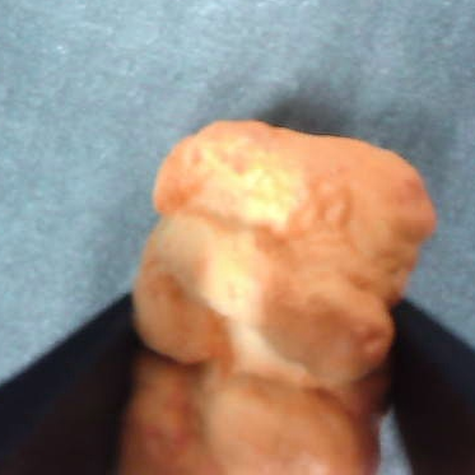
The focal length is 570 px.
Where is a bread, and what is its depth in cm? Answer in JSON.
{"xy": [280, 247], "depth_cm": 9.3}
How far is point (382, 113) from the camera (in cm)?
14.4
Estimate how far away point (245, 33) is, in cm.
14.7
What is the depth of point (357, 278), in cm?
9.4
